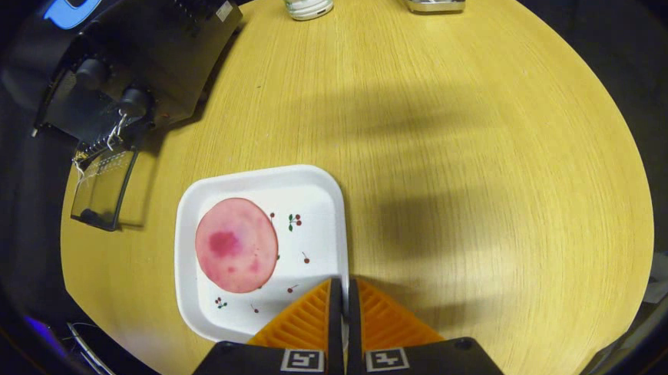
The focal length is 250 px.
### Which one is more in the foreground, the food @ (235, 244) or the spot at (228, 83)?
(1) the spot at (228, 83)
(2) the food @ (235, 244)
(2) the food @ (235, 244)

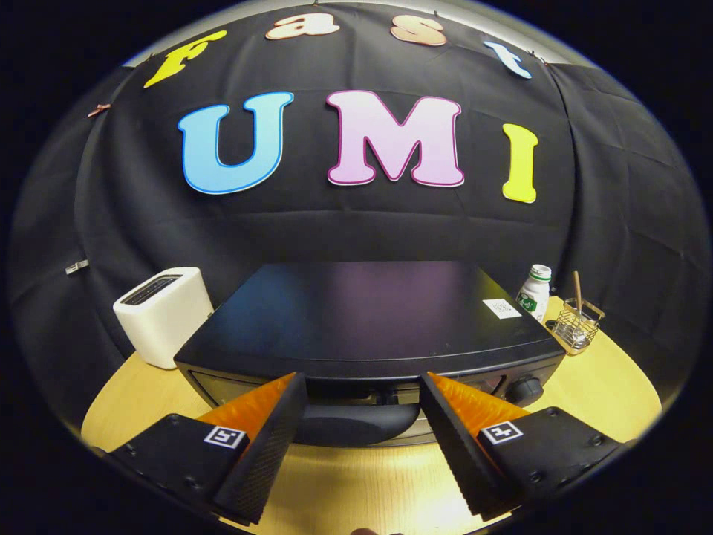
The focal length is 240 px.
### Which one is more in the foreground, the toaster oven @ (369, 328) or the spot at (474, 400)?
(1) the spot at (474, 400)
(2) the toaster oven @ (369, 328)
(1) the spot at (474, 400)

